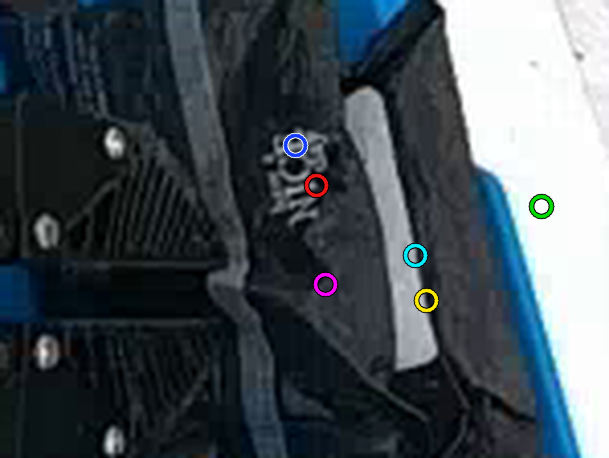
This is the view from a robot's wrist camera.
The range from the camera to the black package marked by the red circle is 18 cm.
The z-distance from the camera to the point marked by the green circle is 36 cm.
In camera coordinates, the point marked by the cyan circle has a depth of 18 cm.
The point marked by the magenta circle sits 18 cm from the camera.
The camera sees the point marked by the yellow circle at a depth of 18 cm.
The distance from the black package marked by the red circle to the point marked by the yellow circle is 3 cm.
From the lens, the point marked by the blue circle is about 18 cm away.
